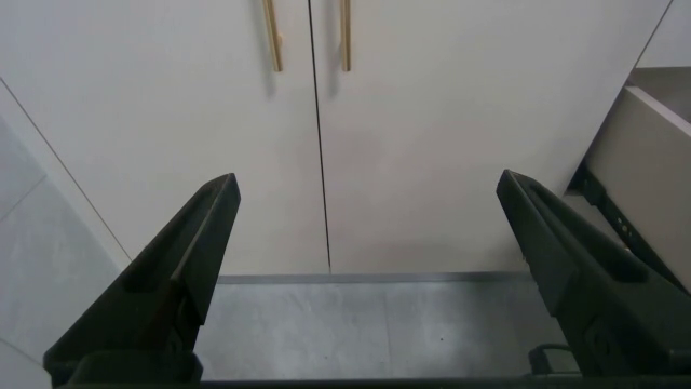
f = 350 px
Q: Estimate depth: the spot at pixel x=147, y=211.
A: 58.9 cm
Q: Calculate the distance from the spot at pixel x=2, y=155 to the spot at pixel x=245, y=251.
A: 37.4 cm
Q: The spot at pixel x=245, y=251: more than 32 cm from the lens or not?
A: yes
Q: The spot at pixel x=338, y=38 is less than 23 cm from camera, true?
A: no
